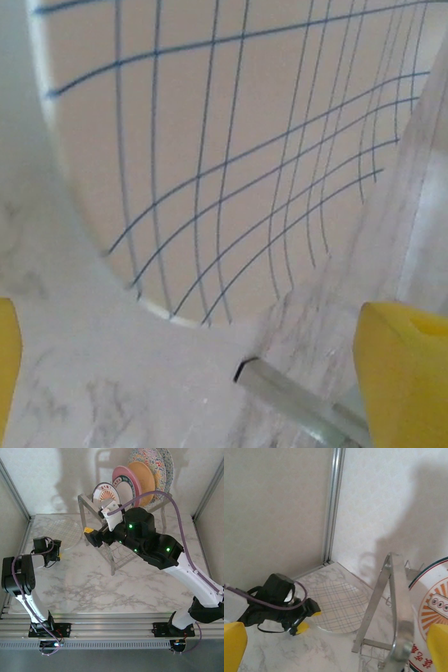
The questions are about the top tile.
whats the distance gripper tips -> the gridded plate at [287, 57]
Roughly is fine.
Answer: approx. 4 inches
